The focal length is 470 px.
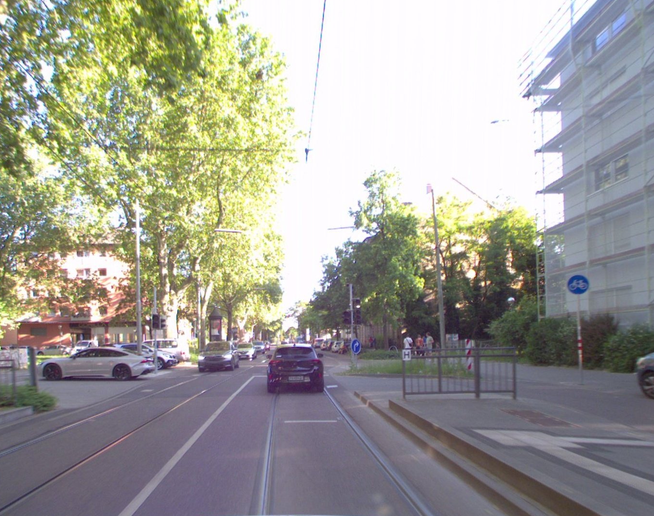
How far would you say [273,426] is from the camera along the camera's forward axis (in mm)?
8152

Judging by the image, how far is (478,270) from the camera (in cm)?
4934

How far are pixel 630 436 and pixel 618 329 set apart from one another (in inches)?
556

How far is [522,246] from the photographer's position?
44.4 metres

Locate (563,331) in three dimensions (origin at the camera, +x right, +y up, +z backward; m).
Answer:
(10.08, -3.31, -21.46)

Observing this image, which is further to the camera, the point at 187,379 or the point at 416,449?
the point at 187,379

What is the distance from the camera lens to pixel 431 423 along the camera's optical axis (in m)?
6.53

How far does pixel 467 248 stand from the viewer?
44.8m

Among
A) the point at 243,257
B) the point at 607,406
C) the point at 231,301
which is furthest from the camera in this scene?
the point at 231,301

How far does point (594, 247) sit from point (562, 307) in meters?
2.77

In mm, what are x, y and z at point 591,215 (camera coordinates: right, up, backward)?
(10464, 1503, -20893)

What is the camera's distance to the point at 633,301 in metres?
19.7

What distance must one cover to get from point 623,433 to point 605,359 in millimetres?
14035

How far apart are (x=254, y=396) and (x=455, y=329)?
125 ft

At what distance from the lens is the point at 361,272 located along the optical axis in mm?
36882

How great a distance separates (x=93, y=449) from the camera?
6.20 metres

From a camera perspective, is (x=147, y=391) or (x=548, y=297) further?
(x=548, y=297)

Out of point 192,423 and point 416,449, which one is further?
point 192,423

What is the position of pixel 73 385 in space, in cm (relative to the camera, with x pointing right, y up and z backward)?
(-958, -466, -1602)

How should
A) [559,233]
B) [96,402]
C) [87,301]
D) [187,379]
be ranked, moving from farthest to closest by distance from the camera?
[87,301] > [559,233] > [187,379] > [96,402]

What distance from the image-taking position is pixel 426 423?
6.74 meters

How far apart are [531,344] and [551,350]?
1.42 meters

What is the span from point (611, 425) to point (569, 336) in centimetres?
1423
